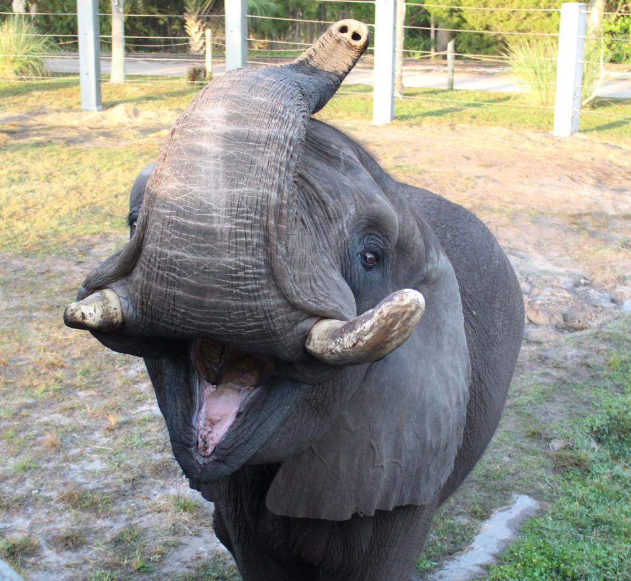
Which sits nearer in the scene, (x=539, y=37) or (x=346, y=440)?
(x=346, y=440)

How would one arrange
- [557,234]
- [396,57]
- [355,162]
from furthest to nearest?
[396,57]
[557,234]
[355,162]

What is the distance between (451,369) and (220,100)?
1224 millimetres

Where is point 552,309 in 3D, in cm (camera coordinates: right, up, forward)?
(182, -14, 697)

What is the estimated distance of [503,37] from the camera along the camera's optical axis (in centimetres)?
2658

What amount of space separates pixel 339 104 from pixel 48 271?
26.9ft

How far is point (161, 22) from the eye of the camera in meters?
27.4

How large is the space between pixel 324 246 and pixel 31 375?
408 centimetres

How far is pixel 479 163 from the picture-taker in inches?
425

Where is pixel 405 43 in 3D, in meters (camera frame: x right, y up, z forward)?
(2.97, 8.10, 29.72)

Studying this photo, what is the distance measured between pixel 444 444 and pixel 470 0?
76.4ft

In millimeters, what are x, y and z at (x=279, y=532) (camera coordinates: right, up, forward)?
(-109, -737, 2758)

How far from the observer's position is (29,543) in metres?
4.00

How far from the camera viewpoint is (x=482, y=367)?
3.42m

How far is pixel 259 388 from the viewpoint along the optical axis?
1.97 metres

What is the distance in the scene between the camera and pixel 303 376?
6.38 feet

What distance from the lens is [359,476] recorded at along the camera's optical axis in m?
2.43

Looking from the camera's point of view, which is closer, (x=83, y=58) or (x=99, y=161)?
(x=99, y=161)

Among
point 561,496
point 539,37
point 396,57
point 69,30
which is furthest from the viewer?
point 69,30

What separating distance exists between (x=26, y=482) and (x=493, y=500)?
2.33 m

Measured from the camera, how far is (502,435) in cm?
520

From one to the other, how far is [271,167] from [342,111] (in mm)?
12552
